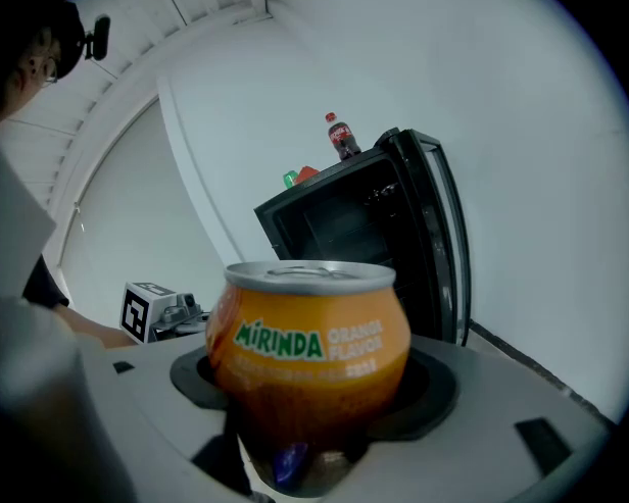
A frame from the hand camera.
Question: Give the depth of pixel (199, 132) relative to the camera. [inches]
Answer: around 23.6 in

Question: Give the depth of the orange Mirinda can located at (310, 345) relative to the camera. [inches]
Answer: around 2.2 in

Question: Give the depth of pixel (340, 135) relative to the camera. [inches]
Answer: around 13.8 in

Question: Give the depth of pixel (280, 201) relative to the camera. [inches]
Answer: around 14.3 in

